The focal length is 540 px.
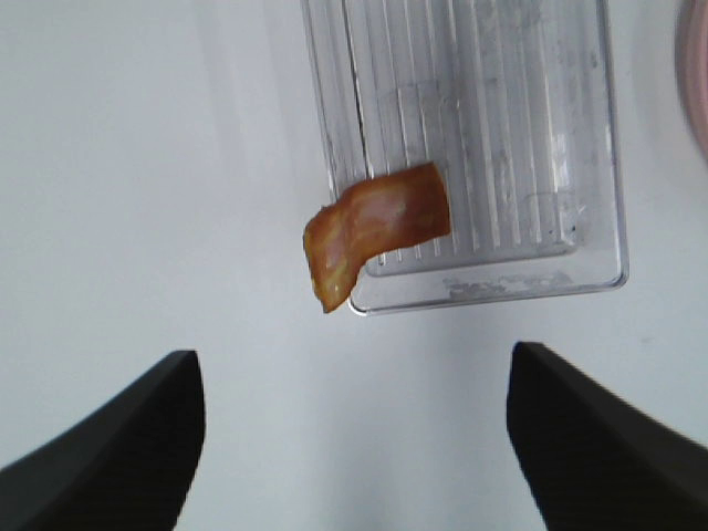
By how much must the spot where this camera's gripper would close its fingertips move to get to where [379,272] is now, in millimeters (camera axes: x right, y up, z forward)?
(16, 14, 192)

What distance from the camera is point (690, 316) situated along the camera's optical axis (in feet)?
1.002

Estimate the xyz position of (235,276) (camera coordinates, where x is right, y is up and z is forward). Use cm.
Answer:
(-6.8, -2.0, 31.9)

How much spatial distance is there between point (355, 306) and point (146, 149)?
14.9 centimetres

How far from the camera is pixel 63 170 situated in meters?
0.316

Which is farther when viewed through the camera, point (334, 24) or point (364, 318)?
point (364, 318)

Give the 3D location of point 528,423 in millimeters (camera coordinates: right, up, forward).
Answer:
(35, -36, 109)

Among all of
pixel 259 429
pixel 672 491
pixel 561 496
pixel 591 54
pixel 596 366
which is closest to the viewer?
pixel 672 491

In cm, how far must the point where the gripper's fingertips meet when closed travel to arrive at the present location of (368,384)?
21.1

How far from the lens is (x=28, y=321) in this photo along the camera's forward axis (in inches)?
13.07

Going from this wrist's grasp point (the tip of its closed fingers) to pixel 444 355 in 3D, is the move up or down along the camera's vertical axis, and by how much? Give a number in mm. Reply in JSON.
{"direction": "down", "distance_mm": 35}

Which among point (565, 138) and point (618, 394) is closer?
point (565, 138)

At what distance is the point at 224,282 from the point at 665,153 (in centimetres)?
25.3

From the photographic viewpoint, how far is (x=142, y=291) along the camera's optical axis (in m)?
0.324

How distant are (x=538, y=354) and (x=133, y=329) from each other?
27.7 centimetres

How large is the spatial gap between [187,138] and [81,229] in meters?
0.083

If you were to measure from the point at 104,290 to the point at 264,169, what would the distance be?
0.121 meters

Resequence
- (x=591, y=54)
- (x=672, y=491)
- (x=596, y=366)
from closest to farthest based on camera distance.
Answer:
(x=672, y=491) → (x=591, y=54) → (x=596, y=366)

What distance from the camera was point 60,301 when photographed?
32.9 cm

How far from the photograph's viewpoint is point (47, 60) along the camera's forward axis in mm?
307

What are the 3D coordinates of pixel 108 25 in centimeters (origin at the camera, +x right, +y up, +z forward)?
(-13.3, 11.8, 30.2)

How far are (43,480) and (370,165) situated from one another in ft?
0.817

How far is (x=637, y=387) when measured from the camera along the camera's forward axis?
1.030 feet

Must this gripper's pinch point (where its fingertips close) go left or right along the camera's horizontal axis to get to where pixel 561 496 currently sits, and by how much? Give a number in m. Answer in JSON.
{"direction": "right", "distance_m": 0.037}

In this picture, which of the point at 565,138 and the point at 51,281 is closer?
the point at 565,138

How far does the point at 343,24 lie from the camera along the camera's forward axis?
0.963 feet

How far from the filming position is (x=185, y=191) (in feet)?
1.027
